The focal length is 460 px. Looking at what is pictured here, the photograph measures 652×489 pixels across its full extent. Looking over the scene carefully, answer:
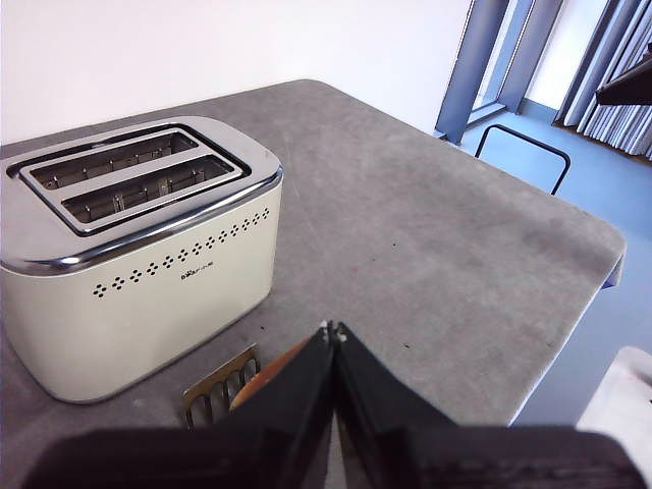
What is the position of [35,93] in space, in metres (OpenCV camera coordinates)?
(-0.463, -0.236, 0.721)

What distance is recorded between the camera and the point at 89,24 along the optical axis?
0.727m

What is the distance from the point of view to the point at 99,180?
37.7 cm

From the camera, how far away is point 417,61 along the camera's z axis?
60.30 inches

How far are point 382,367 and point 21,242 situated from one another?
301 mm

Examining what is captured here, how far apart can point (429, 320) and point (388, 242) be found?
150 millimetres

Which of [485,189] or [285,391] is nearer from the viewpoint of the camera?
[285,391]

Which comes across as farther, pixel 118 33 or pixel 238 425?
pixel 118 33

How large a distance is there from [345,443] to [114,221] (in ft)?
0.953

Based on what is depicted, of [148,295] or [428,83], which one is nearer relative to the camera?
[148,295]

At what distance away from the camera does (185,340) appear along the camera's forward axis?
440 millimetres

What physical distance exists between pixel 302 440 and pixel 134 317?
0.328 m

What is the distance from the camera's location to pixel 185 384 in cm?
44.7

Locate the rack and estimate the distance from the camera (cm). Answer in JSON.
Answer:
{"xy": [219, 383], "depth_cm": 42.1}

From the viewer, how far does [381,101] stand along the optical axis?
1.485m

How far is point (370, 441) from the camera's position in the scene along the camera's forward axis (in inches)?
3.02

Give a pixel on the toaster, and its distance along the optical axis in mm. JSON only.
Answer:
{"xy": [144, 256], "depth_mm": 342}

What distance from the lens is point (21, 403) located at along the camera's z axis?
0.408m

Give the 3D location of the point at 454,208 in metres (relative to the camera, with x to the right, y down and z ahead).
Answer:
(0.204, -0.062, 0.779)
